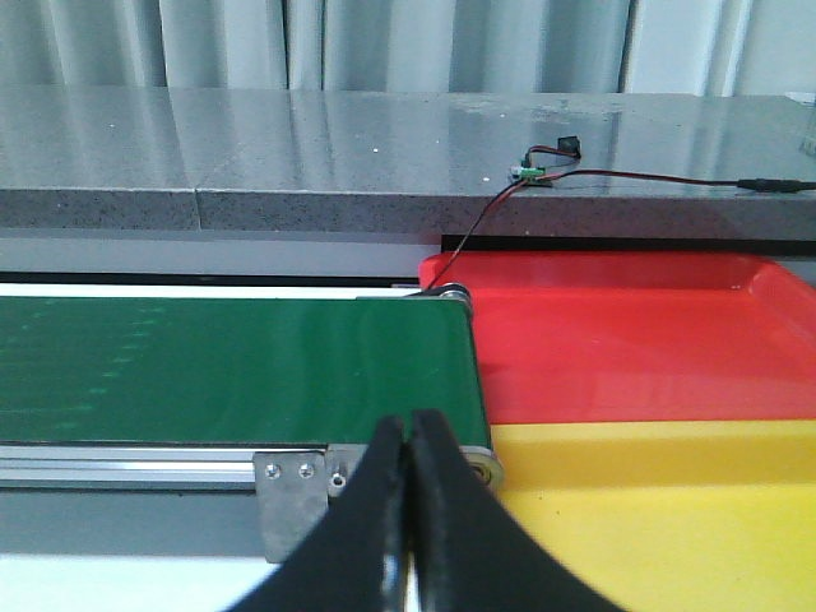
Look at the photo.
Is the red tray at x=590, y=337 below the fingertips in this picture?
no
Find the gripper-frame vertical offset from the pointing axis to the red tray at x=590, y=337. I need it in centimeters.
down by 15 cm
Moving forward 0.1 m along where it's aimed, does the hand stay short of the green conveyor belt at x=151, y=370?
yes
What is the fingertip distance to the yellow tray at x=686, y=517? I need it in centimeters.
approx. 28 cm
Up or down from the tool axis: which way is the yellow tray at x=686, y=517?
down
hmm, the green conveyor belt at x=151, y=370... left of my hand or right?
left
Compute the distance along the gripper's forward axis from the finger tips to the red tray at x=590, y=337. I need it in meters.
approx. 0.37 m
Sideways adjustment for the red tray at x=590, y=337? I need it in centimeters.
right by 15 cm
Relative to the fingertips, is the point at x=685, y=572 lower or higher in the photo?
lower
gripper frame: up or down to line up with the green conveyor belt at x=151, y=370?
down
